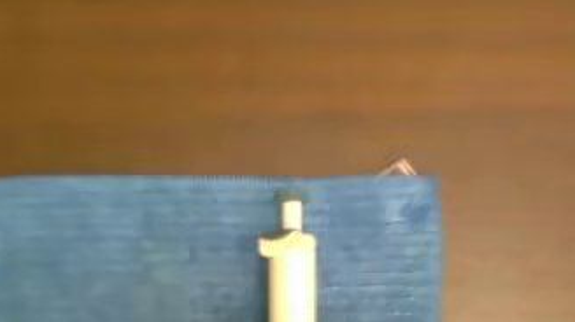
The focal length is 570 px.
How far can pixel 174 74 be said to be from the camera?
367 millimetres

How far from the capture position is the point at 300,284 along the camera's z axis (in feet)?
1.004

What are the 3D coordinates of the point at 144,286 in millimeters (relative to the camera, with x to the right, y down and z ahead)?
(-83, 73, 327)

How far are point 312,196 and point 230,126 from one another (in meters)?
0.069

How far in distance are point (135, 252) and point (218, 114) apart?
98 mm

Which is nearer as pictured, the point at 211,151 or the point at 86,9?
the point at 211,151

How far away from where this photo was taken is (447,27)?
1.209 ft

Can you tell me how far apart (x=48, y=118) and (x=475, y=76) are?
10.61 inches

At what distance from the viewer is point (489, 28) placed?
36.7 cm

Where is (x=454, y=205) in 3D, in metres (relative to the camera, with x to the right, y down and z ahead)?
(0.100, 0.027, 0.337)

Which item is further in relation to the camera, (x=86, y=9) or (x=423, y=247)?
(x=86, y=9)

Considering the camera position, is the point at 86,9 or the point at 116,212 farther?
the point at 86,9

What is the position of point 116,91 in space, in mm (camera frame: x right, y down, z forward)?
(-108, -43, 366)

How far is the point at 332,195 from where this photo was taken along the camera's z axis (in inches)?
13.17

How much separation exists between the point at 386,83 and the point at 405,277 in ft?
0.398

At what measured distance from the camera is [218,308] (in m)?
0.322

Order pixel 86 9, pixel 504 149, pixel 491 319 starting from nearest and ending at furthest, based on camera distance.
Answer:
pixel 491 319 → pixel 504 149 → pixel 86 9

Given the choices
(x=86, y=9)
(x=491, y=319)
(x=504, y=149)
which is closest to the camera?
(x=491, y=319)

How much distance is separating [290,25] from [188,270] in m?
0.168

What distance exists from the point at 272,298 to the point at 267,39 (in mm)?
165

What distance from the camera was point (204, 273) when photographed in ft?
1.075

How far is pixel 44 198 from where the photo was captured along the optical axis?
1.124 feet

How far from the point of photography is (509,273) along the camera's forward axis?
325mm
